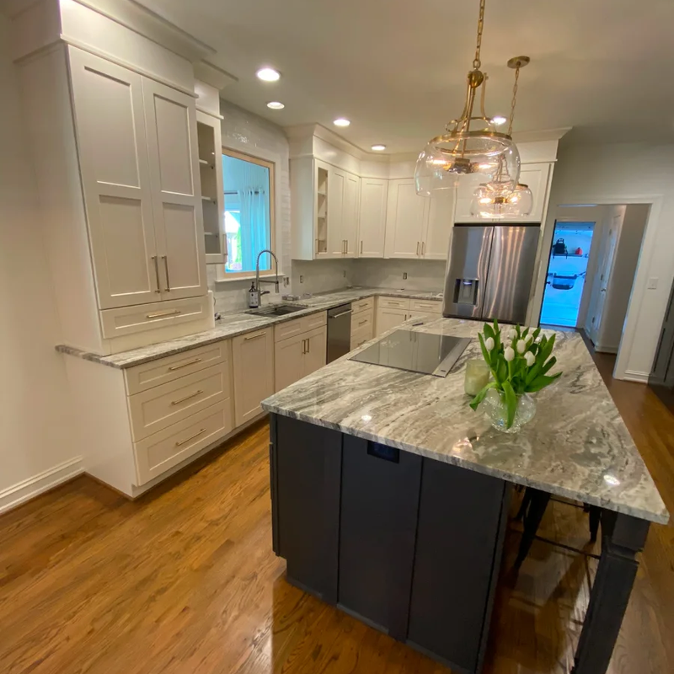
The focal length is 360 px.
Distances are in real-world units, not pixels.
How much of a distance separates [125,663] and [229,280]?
2.53 meters

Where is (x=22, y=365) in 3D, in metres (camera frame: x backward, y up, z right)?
(-2.06, -0.16, -1.79)

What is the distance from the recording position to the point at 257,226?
11.6ft

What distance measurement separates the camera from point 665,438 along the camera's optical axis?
119 inches

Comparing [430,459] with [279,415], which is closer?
[430,459]

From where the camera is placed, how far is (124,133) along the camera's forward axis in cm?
191

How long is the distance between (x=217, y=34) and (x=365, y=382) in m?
2.10

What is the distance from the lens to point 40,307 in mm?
2088

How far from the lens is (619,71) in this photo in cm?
228

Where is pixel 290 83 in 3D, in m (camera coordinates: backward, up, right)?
(-2.61, 1.82, -0.34)

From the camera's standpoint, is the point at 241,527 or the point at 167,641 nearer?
the point at 167,641

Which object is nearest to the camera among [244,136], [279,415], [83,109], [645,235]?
[279,415]

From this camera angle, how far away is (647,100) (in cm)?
271

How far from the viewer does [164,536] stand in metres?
1.92

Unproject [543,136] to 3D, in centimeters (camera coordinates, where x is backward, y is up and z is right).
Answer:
(-354, 196, 202)

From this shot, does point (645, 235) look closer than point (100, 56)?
No

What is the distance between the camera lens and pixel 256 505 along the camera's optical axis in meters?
2.17

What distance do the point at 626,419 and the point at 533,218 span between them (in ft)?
7.04

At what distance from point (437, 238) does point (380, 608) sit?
4.03 meters

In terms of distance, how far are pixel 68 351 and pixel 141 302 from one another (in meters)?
0.53

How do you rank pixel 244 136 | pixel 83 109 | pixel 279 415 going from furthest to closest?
pixel 244 136, pixel 83 109, pixel 279 415

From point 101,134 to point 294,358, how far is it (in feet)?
6.87

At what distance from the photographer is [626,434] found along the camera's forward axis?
4.20 feet
